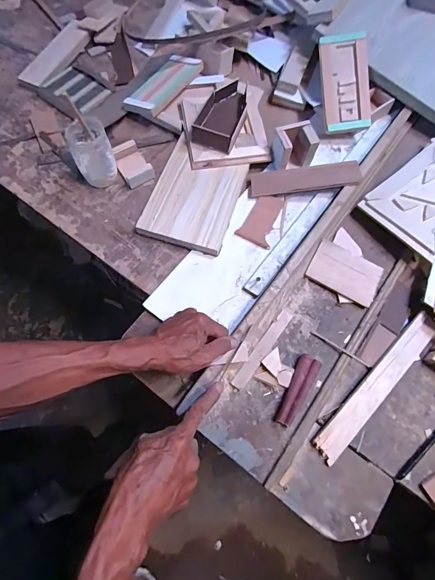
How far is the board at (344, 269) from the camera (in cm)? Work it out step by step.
Edges: (313, 256), (376, 290)
Real size ~ 11.3 cm
Size in pixels = sqrt((376 - 313)**2 + (290 - 256)**2) = 72 px
Focal length ~ 320 px
Distance from the camera = focal length * real size / size in pixels = 320 * 11.3 / 72 = 50.2 cm
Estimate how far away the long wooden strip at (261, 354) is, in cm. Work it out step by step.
Edges: (289, 312), (235, 388)
Real size ~ 13.6 cm
Size in pixels = sqrt((289 - 235)**2 + (388 - 312)**2) = 93 px
Distance from the camera = focal length * real size / size in pixels = 320 * 13.6 / 93 = 46.8 cm
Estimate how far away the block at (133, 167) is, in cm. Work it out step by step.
Edges: (118, 145), (144, 183)
Real size ~ 8.5 cm
Size in pixels = sqrt((144 - 118)**2 + (183 - 145)**2) = 46 px
Distance from the camera = focal length * real size / size in pixels = 320 * 8.5 / 46 = 59.1 cm
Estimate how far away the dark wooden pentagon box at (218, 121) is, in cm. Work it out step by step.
Edges: (237, 80), (207, 147)
Real size ~ 13.9 cm
Size in pixels = sqrt((237 - 207)**2 + (147 - 80)**2) = 73 px
Distance from the camera = focal length * real size / size in pixels = 320 * 13.9 / 73 = 60.9 cm
